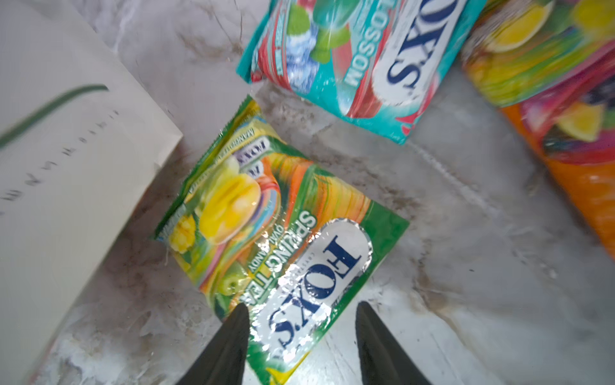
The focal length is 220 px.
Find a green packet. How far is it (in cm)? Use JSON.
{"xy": [276, 237], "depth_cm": 14.0}
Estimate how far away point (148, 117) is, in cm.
17.8
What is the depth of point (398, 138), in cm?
13.3
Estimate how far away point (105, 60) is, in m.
0.156
